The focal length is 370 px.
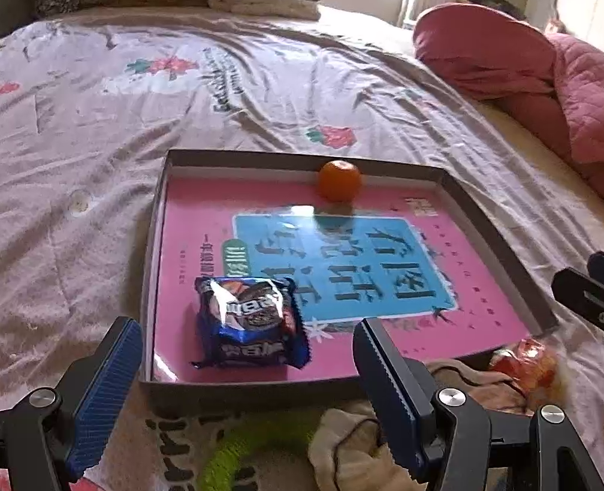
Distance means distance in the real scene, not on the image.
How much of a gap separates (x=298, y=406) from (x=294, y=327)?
4.6 cm

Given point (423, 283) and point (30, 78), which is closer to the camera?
point (423, 283)

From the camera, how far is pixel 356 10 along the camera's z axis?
2.489 metres

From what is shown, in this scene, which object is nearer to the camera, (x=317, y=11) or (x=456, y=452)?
(x=456, y=452)

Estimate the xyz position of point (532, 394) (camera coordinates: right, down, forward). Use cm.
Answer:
(14.5, 9.2, 18.3)

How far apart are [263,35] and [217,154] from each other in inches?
21.32

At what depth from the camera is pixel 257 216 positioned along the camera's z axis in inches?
12.22

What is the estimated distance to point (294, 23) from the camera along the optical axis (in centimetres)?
97.6

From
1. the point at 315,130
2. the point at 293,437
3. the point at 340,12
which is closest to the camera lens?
the point at 293,437

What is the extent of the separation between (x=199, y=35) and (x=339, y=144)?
1.479ft

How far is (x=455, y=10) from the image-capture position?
0.742m

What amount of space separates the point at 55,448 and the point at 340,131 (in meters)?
0.466

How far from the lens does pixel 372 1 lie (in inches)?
96.28

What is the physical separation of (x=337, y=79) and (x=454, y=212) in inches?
13.89

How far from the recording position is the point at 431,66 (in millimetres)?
809

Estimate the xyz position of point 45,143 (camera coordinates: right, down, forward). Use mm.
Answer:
(-266, -106, 310)

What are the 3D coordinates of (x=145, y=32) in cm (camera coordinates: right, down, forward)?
(-31.1, -44.1, 62.0)

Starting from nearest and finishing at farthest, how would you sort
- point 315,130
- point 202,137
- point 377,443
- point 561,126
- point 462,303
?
point 377,443
point 462,303
point 202,137
point 315,130
point 561,126

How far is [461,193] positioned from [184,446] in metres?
0.349

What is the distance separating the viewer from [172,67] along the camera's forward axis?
0.505 meters

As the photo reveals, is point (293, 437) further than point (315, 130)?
No

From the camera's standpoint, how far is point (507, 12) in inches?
91.78

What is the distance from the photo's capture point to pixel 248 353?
191 mm
